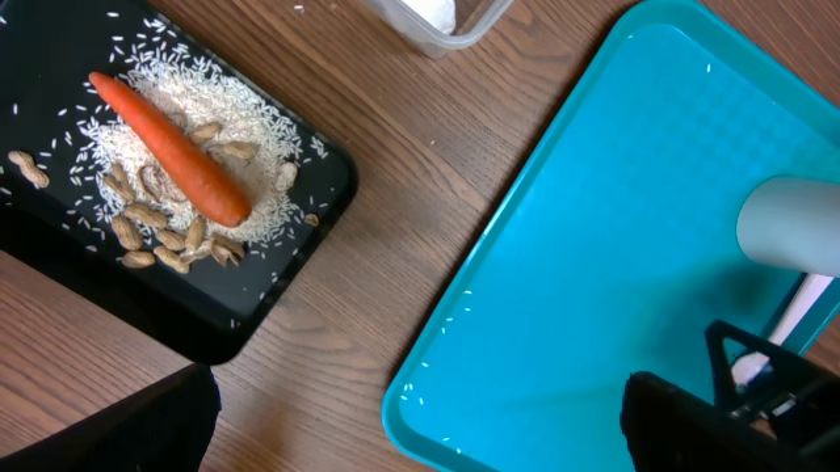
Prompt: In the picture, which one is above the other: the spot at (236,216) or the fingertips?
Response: In the picture, the spot at (236,216) is above the fingertips.

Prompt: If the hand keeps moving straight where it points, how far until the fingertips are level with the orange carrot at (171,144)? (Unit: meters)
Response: 0.205 meters forward.

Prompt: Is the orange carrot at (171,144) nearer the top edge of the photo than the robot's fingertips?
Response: Yes.

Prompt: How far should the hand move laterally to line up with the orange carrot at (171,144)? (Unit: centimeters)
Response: I'd say 16.4 centimeters to the left.

